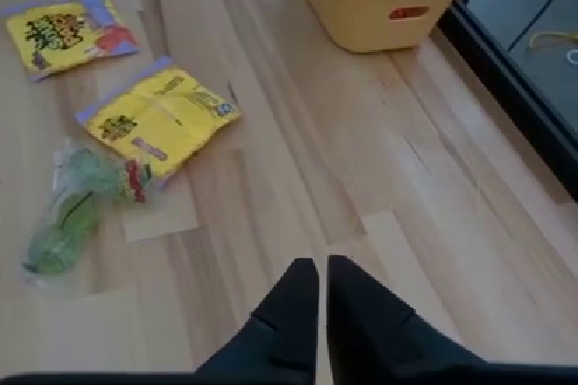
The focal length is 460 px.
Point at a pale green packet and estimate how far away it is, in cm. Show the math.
Position in the image: (73, 217)
Opposite edges: (65, 272), (112, 161)
Size in pixels = √((112 - 65)² + (272 - 161)²) = 121 px
Real size ≈ 6.5 cm
Distance from the camera = focal length × real size / size in pixels = 460 × 6.5 / 121 = 24.7 cm
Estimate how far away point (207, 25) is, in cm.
36.4
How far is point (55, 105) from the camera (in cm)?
30.1
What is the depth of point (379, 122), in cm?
32.8
